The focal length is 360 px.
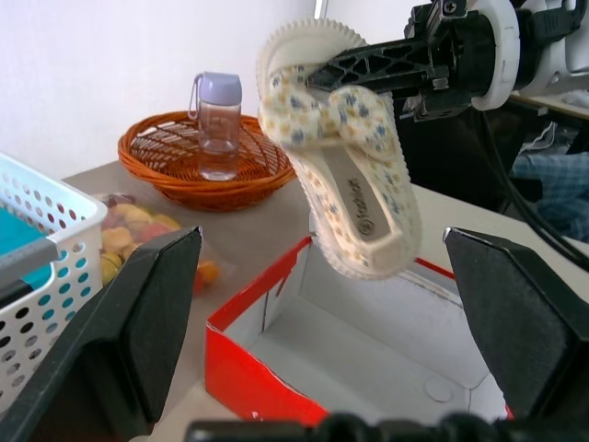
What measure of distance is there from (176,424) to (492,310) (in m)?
0.25

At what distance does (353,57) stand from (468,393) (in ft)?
0.88

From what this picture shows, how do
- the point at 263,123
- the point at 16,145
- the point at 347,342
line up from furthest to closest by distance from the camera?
the point at 16,145
the point at 347,342
the point at 263,123

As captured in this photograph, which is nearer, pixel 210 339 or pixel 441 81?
pixel 441 81

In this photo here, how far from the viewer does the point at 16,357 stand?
227 millimetres

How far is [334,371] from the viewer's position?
287 mm

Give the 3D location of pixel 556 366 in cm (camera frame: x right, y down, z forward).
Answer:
(4.5, 2.5, 6.2)

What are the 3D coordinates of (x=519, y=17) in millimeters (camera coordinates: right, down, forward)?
(112, -102, 179)

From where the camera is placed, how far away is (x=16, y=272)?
19.6cm

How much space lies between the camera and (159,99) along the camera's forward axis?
1.937ft

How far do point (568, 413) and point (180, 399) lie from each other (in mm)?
268

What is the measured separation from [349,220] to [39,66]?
1.577ft

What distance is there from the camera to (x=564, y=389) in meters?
0.06

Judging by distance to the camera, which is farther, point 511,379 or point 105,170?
point 105,170

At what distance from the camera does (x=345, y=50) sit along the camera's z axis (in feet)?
0.61

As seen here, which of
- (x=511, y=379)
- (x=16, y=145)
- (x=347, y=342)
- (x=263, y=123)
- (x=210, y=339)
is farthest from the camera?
(x=16, y=145)

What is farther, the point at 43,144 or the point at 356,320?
the point at 43,144

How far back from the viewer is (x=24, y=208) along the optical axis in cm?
27.5

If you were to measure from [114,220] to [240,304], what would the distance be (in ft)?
0.62

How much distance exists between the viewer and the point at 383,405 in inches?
10.62

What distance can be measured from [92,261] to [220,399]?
137mm

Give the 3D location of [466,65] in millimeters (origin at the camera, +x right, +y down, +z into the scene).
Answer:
(85, -78, 178)

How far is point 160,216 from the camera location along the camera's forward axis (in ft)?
1.31
